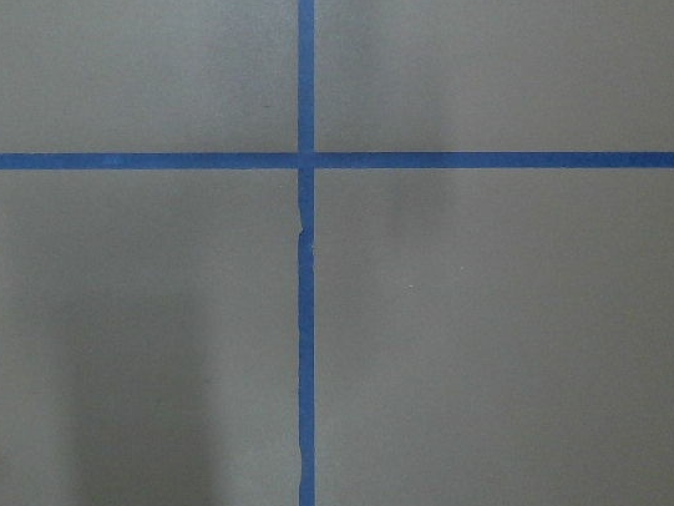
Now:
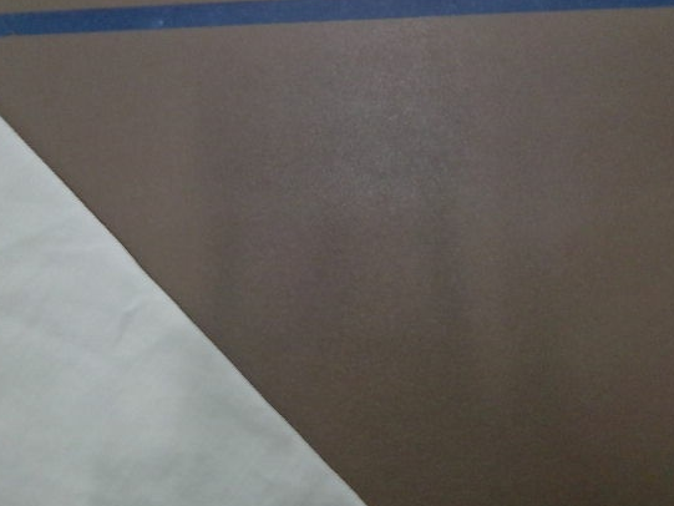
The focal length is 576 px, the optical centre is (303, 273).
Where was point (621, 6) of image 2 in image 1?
[101, 166]
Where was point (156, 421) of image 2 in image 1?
out of view
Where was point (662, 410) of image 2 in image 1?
[99, 382]
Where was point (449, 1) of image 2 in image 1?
[8, 160]
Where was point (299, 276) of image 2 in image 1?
out of view
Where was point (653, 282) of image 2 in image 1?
[101, 322]
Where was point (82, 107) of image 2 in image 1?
out of view
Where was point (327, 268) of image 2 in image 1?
out of view
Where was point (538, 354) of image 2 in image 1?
[46, 358]
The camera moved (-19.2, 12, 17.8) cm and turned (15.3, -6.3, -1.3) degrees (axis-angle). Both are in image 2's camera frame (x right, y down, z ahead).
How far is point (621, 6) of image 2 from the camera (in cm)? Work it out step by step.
Same point in image 1: (101, 166)
Lens distortion: small
With the camera's turn undone = (101, 166) rotated by (-15.3, 6.3, 1.3) degrees = (173, 319)
Disparity in x = 173 - 621 = -448 px
Pixels from centre = 173 - 303 = -130 px
Depth = (focal length · move right - pixels from centre · move ahead) / disparity = (576 · (-19.2) - (-130) · 17.8) / (-448) = (-11059.2 - (-2314)) / (-448) = -8745.2 / (-448) = 19.5 cm
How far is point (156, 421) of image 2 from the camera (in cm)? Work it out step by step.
Same point in image 1: out of view, so can't triangulate
Depth ≈ 17.4 cm
